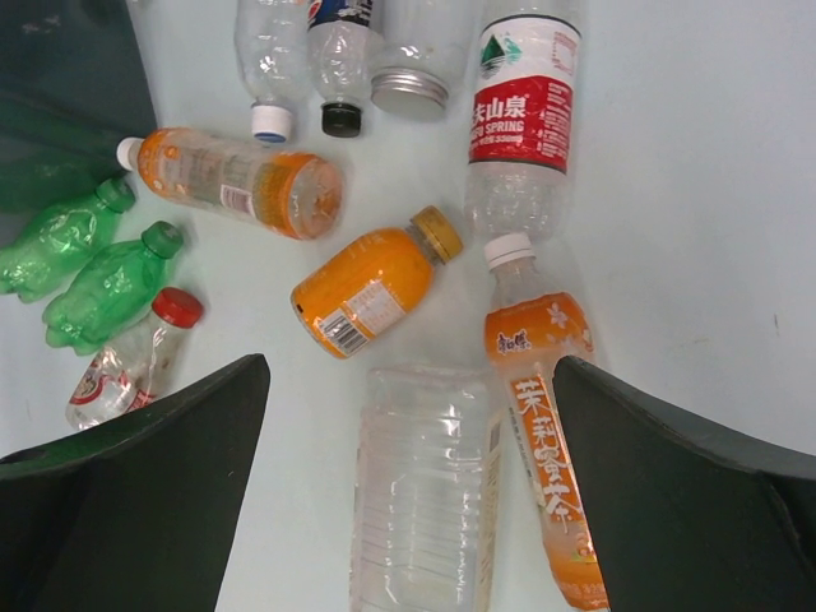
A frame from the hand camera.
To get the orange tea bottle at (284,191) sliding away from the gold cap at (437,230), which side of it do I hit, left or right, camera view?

Right.

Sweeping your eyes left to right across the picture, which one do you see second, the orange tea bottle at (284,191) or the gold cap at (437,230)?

The gold cap.

